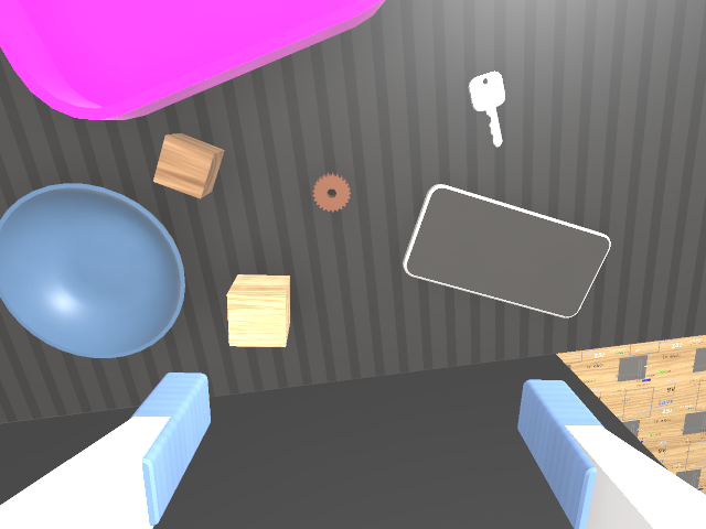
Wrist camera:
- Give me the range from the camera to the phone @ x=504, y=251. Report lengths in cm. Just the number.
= 36.0
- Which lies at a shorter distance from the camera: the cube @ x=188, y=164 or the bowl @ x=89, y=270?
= cube
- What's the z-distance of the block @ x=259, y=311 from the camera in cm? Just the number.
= 32.7
